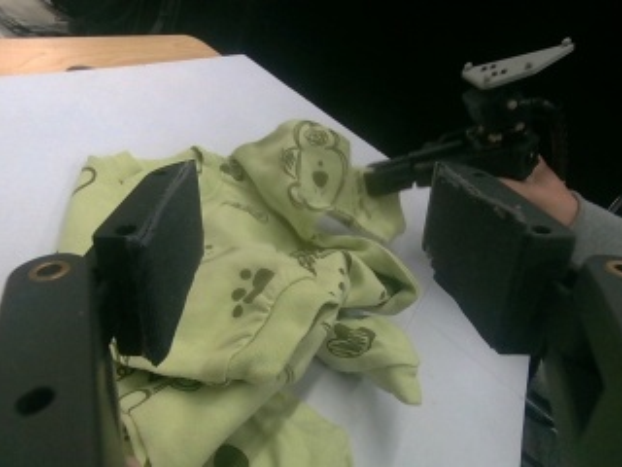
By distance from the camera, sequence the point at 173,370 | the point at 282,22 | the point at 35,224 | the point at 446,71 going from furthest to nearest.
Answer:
1. the point at 282,22
2. the point at 446,71
3. the point at 35,224
4. the point at 173,370

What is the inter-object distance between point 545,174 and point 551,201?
0.024 m

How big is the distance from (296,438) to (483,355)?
22.6 centimetres

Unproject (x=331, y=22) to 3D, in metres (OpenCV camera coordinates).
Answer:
(0.060, -0.638, 1.276)

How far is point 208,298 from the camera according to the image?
0.226 m

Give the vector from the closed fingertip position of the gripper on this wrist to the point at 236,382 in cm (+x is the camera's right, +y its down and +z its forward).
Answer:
(-3.3, 7.3, 8.3)

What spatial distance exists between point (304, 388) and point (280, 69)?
133.1cm

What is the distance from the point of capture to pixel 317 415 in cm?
22.3

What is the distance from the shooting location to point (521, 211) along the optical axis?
8.1 centimetres

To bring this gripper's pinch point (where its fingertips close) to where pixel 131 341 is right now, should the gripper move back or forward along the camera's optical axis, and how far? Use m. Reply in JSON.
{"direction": "back", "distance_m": 0.030}

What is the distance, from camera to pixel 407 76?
47.73 inches

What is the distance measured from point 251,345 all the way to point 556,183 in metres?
0.317

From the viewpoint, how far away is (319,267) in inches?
10.23

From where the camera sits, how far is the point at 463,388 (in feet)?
1.073

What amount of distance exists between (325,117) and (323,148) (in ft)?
0.820

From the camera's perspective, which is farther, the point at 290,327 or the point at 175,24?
the point at 175,24

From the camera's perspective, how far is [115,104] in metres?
0.387

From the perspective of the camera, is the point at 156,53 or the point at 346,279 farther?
the point at 156,53

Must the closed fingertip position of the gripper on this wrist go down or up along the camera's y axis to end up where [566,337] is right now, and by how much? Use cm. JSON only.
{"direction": "down", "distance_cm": 2.2}

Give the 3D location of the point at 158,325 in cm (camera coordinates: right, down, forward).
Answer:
(-2.9, 1.7, 7.7)

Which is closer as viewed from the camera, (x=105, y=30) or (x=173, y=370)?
(x=173, y=370)

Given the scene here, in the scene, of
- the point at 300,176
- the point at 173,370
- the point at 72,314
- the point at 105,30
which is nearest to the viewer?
the point at 72,314

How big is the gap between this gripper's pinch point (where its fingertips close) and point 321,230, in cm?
25.3

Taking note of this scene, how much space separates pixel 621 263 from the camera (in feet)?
0.234

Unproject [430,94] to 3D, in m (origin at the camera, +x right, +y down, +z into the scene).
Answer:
(0.330, -0.387, 1.193)

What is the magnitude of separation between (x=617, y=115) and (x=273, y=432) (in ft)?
3.813

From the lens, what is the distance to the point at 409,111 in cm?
123.9
